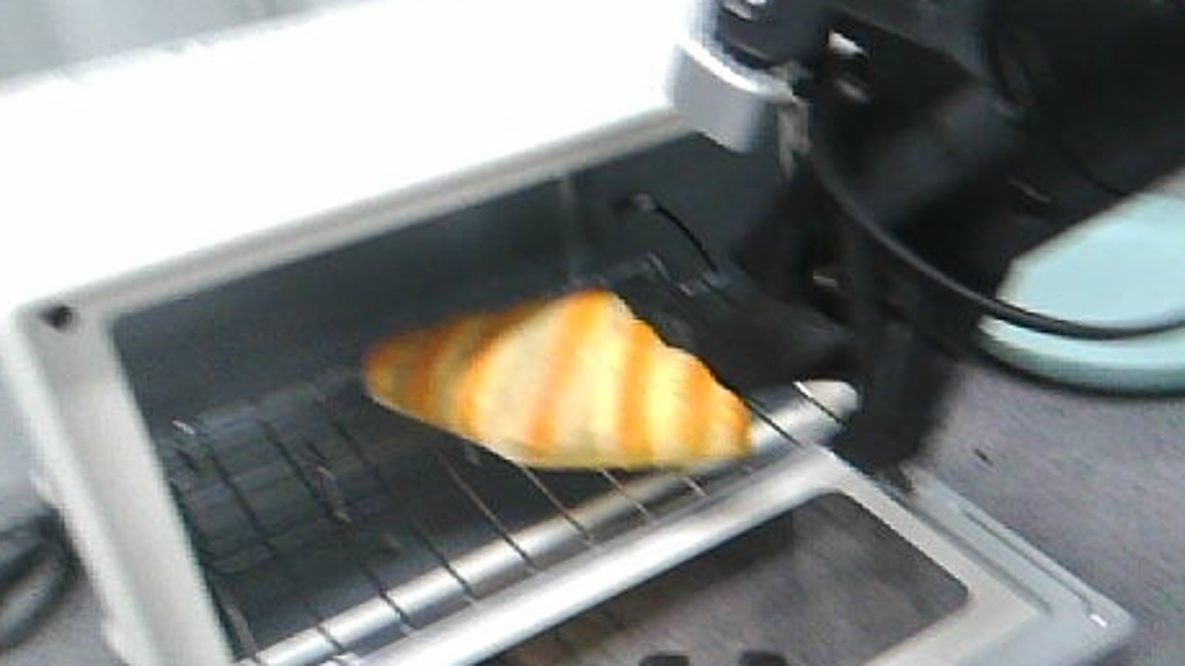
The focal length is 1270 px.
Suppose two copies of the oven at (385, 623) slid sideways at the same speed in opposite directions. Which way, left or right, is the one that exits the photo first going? Left
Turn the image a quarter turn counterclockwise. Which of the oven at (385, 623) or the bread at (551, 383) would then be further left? The bread
